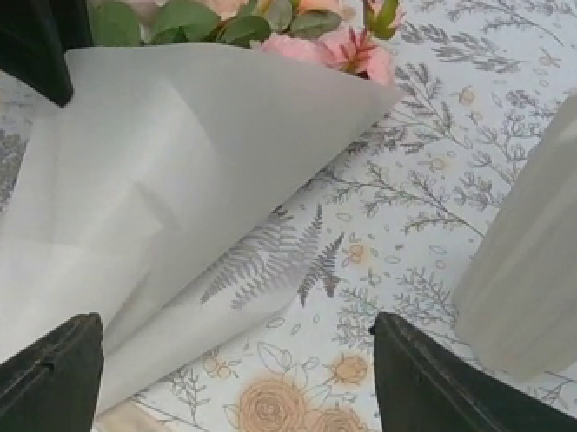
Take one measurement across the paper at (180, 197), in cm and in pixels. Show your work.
Physical size ≈ 22.9 cm
Edges: (99, 398), (241, 50)
Size in pixels = √((241 − 99)² + (398 − 50)²) = 376 px
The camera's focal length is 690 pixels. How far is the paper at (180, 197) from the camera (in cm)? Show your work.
Distance = focal length × physical size ÷ size in pixels = 690 × 22.9 ÷ 376 = 42.0 cm
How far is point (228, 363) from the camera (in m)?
0.43
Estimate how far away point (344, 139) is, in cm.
44.7
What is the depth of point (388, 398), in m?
0.13
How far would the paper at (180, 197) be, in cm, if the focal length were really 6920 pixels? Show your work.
Distance = focal length × physical size ÷ size in pixels = 6920 × 22.9 ÷ 376 = 421.5 cm
